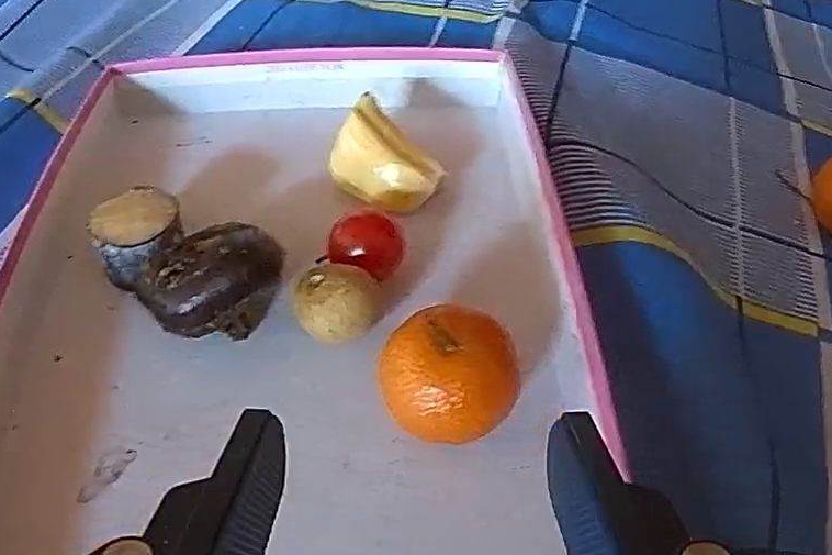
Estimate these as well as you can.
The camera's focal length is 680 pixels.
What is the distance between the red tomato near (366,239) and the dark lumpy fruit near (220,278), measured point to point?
2.0 inches
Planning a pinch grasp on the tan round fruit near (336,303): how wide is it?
1.1 inches
